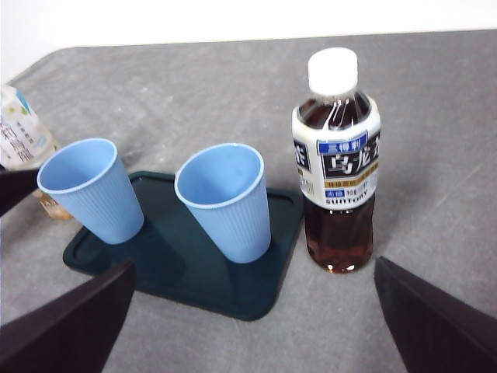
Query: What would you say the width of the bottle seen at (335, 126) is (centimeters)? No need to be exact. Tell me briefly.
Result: To grasp the bottle seen at (335, 126), the gripper must open about 6 cm.
